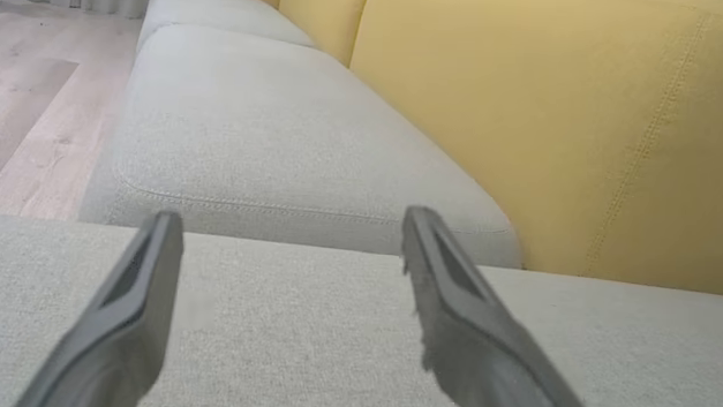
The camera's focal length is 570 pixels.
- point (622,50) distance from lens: 74.0 cm
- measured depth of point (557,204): 80.3 cm
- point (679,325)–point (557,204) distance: 28.9 cm
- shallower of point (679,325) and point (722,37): point (679,325)
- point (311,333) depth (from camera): 37.3 cm
